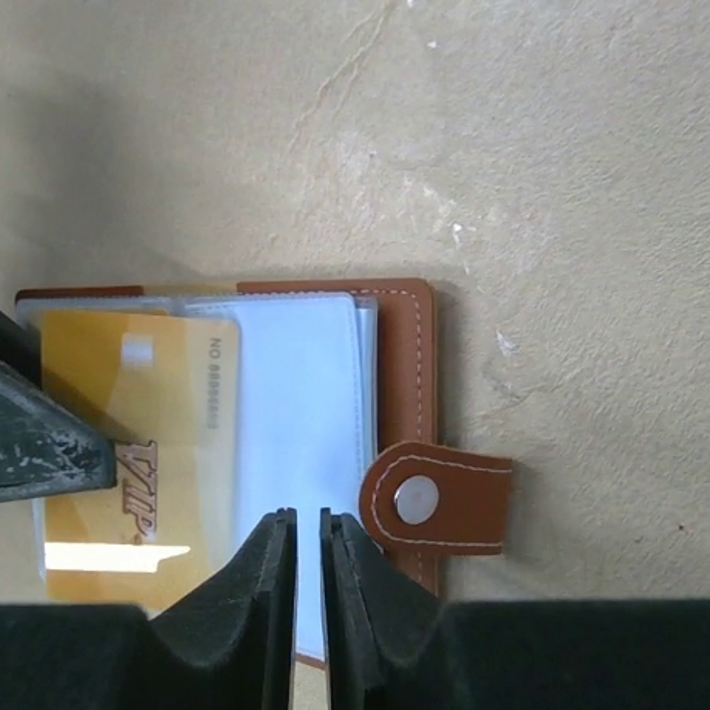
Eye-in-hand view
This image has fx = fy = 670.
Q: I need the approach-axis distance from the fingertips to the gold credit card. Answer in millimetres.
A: 47 mm.
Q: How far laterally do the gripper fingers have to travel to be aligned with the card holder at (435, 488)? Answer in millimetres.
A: Right: 26 mm.
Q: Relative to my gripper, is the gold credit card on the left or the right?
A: Left.
